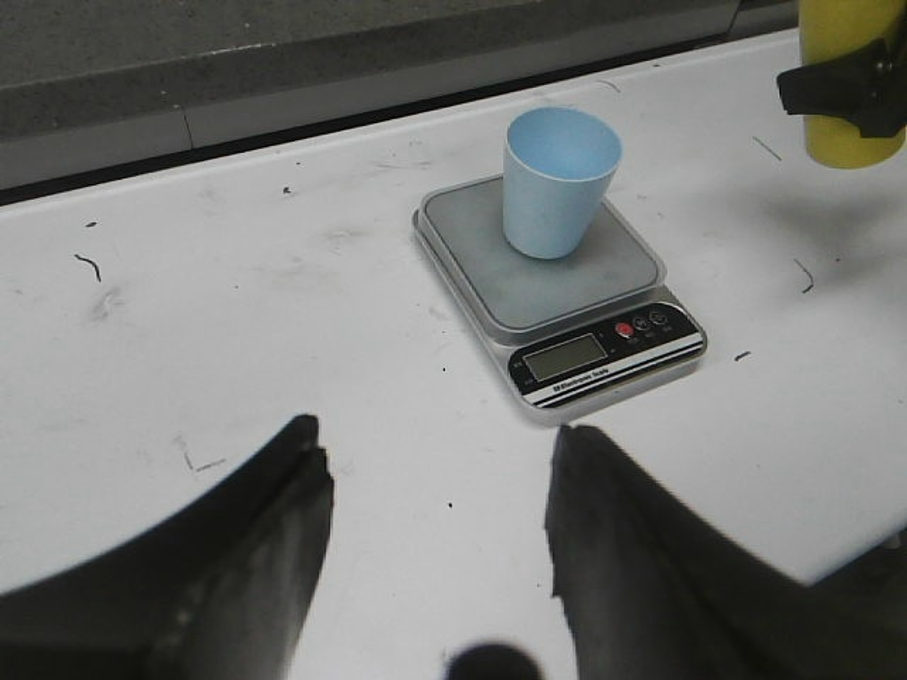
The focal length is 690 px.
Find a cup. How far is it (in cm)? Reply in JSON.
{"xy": [561, 152], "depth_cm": 47.6}
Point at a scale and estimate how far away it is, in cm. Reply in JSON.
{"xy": [584, 329], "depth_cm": 47.1}
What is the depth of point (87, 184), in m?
0.56
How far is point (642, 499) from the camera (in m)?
0.09
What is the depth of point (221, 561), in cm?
7.4
